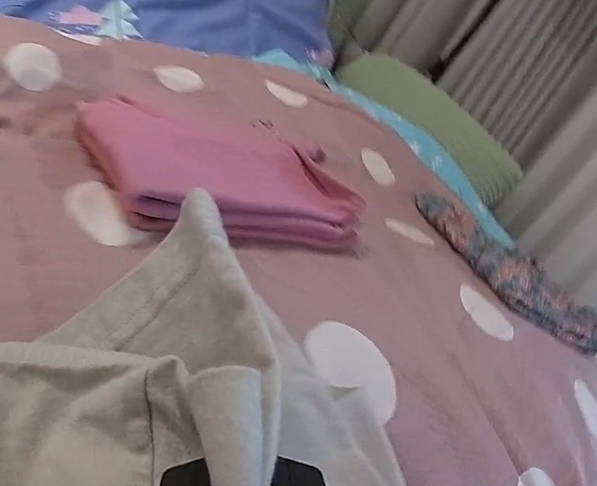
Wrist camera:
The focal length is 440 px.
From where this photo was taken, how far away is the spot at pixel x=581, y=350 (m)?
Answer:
About 0.475 m.
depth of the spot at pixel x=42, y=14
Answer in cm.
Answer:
About 64.7 cm.
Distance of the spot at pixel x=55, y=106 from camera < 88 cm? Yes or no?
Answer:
Yes.
